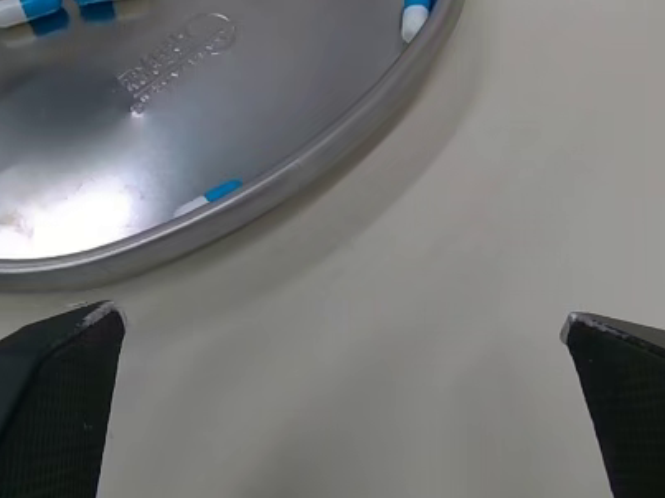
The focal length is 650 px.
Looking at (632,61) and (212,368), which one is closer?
(212,368)

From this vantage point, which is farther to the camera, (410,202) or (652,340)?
(410,202)

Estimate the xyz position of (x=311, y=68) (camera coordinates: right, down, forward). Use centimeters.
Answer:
(-0.6, -5.0, 18.1)

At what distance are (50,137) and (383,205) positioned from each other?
8.9 centimetres

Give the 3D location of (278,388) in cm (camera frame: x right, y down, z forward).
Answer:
(-1.2, 3.1, 14.1)

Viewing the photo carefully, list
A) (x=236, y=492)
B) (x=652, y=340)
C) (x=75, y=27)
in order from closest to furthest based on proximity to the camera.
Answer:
(x=652, y=340) < (x=236, y=492) < (x=75, y=27)

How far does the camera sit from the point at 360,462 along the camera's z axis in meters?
0.131

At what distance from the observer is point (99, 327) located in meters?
0.089

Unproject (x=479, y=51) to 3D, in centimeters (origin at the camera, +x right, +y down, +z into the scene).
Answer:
(4.1, -5.5, 18.5)

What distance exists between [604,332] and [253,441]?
0.245 feet

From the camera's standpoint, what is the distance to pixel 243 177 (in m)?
0.162

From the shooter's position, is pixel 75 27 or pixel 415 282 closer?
pixel 415 282

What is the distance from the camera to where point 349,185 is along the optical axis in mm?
165

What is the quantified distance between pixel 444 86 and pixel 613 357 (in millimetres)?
108

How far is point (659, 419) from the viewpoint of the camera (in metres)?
0.078

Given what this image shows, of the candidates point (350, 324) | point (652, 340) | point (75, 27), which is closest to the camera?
point (652, 340)

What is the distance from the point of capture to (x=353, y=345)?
5.80 inches

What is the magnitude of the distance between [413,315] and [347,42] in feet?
0.274

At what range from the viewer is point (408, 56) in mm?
154

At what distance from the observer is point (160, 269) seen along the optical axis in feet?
0.499

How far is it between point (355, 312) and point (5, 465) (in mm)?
101

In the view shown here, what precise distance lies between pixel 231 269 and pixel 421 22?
86 mm

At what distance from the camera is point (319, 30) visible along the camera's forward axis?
188 millimetres
